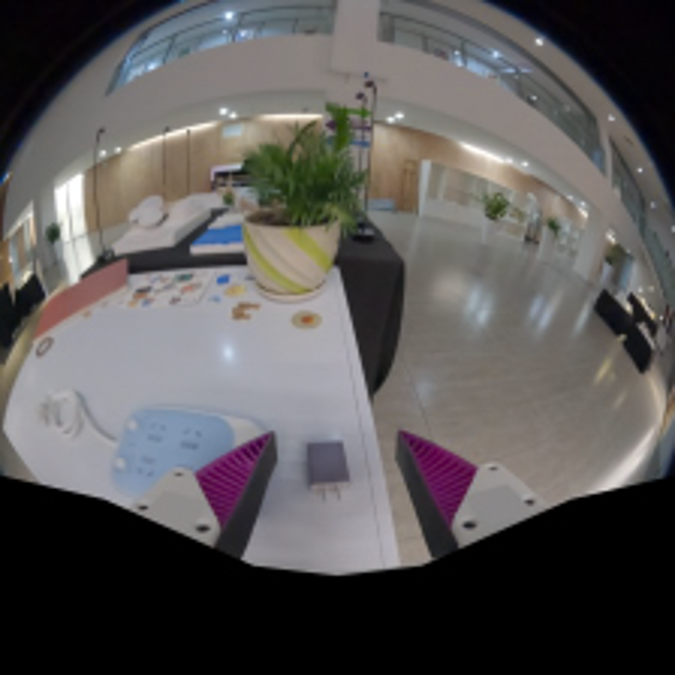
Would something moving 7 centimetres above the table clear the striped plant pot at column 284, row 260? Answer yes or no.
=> no
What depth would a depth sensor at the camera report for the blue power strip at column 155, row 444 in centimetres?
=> 20.0 centimetres
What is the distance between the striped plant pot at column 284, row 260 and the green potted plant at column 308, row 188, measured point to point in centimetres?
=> 12.3 centimetres
